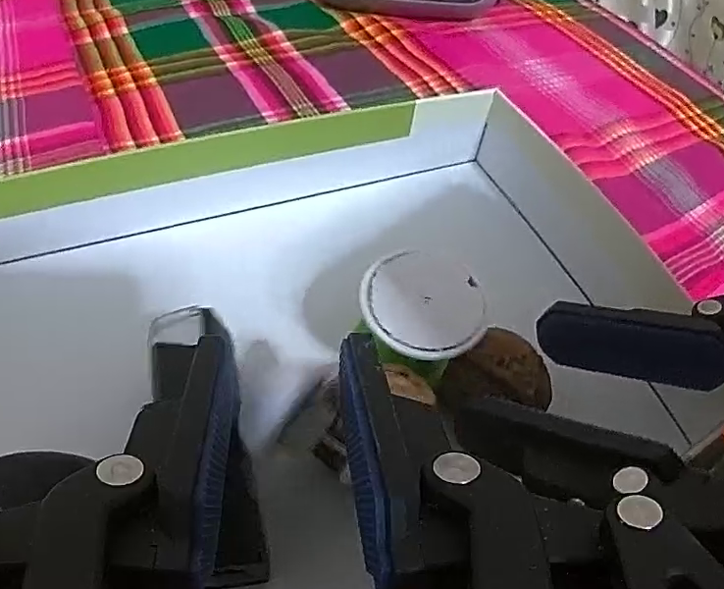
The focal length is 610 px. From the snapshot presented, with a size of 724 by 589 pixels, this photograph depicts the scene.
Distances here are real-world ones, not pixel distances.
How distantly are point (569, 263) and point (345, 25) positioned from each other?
7.53 inches

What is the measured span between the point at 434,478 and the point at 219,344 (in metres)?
0.05

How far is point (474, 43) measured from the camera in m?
0.31

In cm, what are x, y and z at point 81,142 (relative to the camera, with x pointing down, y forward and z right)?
(-6.0, 22.1, -11.4)

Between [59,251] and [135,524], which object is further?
[59,251]

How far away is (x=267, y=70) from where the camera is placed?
27.1 centimetres

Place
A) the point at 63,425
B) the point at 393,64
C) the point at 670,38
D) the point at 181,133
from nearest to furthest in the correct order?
1. the point at 63,425
2. the point at 181,133
3. the point at 393,64
4. the point at 670,38

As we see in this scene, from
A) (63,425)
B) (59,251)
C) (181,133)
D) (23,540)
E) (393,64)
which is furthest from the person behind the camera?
(393,64)

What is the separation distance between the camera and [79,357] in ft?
0.53

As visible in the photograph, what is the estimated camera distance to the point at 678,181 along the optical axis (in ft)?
0.84

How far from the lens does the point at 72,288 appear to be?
174mm

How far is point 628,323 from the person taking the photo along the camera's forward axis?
0.477ft

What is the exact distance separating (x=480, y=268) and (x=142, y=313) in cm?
11.1

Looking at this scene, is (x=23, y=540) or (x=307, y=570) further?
(x=307, y=570)

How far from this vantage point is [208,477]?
3.28 inches

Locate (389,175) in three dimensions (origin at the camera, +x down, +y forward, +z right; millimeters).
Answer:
(-44, 221, 11)

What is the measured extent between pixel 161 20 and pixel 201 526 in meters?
0.30

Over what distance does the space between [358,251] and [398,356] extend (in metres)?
0.07

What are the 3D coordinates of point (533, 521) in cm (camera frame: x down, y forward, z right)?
(3.0, 7.4, 2.3)

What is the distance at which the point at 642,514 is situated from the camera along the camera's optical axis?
0.242 feet

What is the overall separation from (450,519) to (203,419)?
1.63 inches

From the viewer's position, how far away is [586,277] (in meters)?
0.20

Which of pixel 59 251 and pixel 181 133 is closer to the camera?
pixel 59 251
